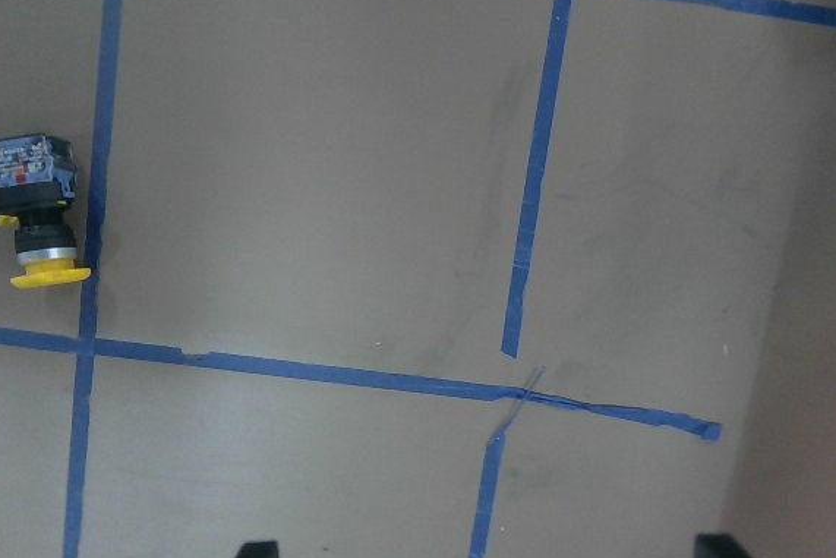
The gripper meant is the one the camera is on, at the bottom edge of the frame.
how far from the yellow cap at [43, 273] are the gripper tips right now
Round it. 30 centimetres
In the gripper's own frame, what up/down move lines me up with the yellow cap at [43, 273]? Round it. 6 centimetres up
